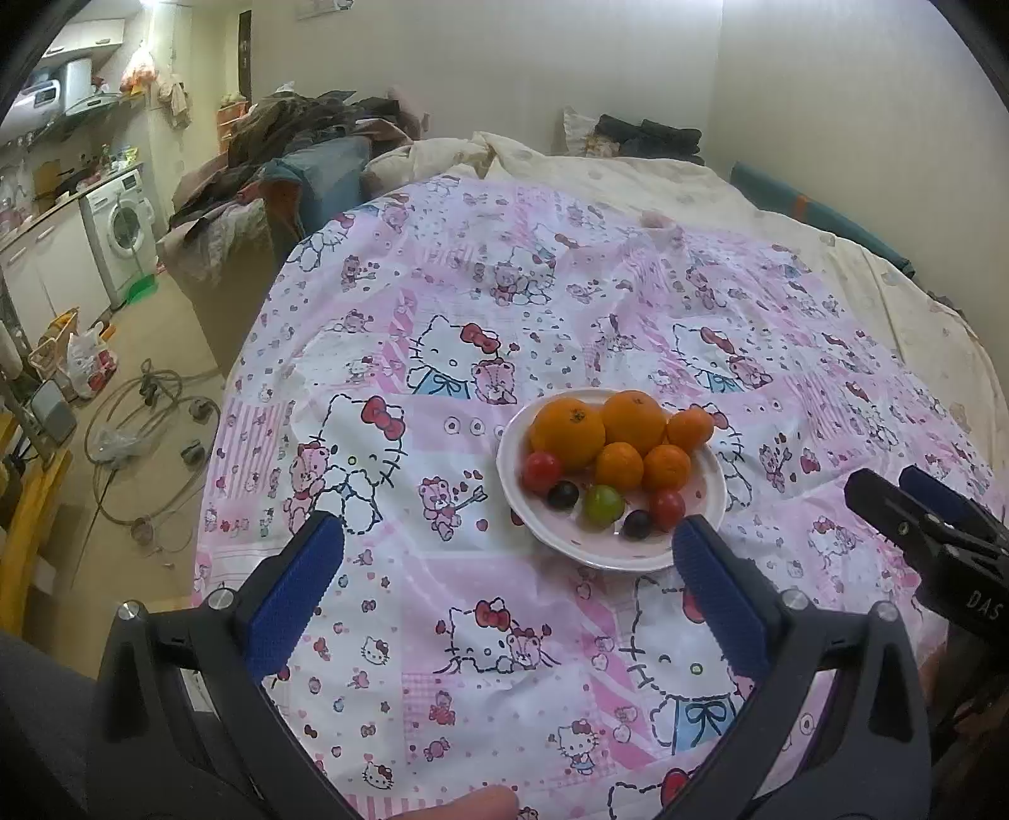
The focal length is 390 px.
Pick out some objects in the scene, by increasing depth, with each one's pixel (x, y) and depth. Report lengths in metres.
- dark purple fruit: [637, 525]; 0.277 m
- red tomato: [667, 506]; 0.280 m
- green fruit: [604, 505]; 0.283 m
- red tomato: [542, 471]; 0.286 m
- orange fruit: [620, 466]; 0.295 m
- dark purple fruit: [564, 495]; 0.296 m
- white plate: [705, 494]; 0.298 m
- orange fruit: [667, 466]; 0.298 m
- orange fruit: [571, 430]; 0.302 m
- orange fruit: [689, 429]; 0.311 m
- orange fruit: [635, 418]; 0.319 m
- clothes pile: [294, 162]; 0.371 m
- black folded cloth: [651, 139]; 1.249 m
- clothes pile: [594, 136]; 1.289 m

